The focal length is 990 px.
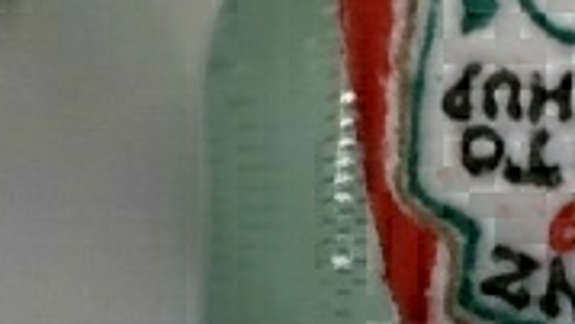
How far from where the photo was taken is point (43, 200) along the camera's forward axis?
381 mm

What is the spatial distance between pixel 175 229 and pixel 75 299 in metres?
0.045

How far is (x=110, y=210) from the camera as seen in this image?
14.93 inches

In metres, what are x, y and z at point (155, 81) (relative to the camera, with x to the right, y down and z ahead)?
(-0.049, -0.030, 0.380)

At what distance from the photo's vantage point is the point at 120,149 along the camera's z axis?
38.0 cm

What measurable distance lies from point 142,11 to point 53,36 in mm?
35

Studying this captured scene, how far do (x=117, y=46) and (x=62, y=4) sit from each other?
0.026m

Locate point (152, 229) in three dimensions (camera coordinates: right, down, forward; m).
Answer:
(-0.050, 0.025, 0.377)

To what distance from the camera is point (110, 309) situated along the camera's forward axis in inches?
14.80

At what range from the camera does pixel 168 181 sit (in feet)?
1.238

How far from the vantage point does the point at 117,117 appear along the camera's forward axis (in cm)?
38.1

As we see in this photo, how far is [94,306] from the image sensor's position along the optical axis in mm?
376

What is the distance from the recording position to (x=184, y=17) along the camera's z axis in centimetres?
38.1

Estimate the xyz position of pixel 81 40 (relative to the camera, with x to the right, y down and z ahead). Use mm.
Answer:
(-77, -46, 385)

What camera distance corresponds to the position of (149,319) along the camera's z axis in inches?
14.76
